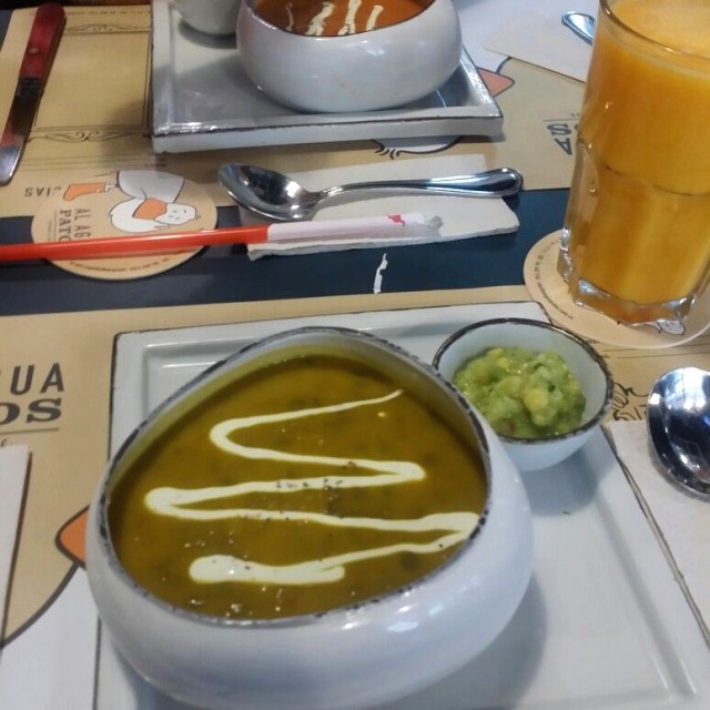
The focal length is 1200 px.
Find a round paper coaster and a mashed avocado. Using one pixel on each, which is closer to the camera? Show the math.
Round paper coaster: pixel (123, 219), depth ≈ 65.5 cm
Mashed avocado: pixel (523, 392), depth ≈ 51.4 cm
Comparison: 51.4 < 65.5
Closer to the camera: mashed avocado
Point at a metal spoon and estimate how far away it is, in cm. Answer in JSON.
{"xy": [306, 203], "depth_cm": 66.1}
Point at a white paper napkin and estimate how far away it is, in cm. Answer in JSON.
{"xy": [439, 206], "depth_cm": 66.4}
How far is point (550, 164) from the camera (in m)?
0.711
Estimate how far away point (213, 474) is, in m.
0.452
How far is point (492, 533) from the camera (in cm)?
42.2
